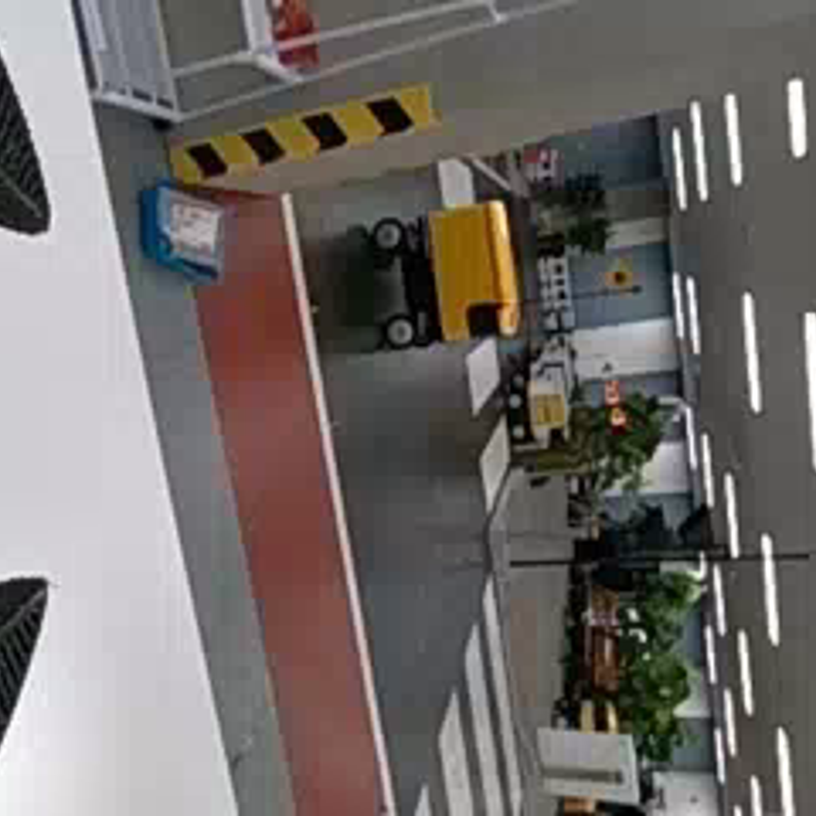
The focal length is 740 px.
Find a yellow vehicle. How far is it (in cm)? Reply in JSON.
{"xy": [450, 246], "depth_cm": 398.1}
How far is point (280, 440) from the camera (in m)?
2.764
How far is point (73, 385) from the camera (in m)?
0.516
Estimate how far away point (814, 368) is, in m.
5.498
